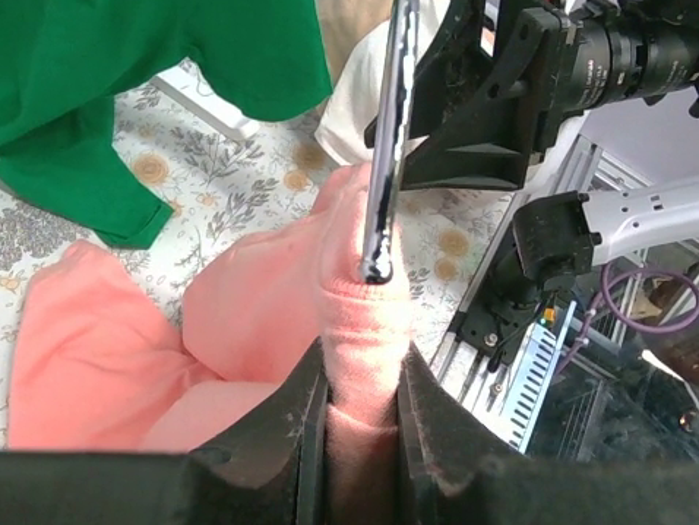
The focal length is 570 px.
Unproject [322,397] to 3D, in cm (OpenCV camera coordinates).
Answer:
(-0.5, 2.4, 10.2)

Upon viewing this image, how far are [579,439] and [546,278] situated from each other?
0.195 m

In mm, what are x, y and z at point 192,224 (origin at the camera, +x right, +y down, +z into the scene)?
(-166, -40, 609)

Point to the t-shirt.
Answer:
[266, 312]

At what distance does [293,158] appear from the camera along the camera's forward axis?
2.250 ft

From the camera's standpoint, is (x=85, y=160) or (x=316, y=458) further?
(x=85, y=160)

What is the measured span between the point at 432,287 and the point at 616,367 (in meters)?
0.253

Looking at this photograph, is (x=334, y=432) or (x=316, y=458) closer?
(x=316, y=458)

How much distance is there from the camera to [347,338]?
110 millimetres

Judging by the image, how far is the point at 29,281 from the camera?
21.00 inches

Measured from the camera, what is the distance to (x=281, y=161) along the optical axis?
679mm

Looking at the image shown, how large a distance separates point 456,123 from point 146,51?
0.330 meters

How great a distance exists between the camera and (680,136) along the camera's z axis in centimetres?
78.6

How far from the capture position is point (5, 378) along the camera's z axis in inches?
19.49

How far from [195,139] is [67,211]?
6.45 inches

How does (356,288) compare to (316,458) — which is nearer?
(316,458)

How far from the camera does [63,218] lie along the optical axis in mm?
576

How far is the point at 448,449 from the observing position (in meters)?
0.076
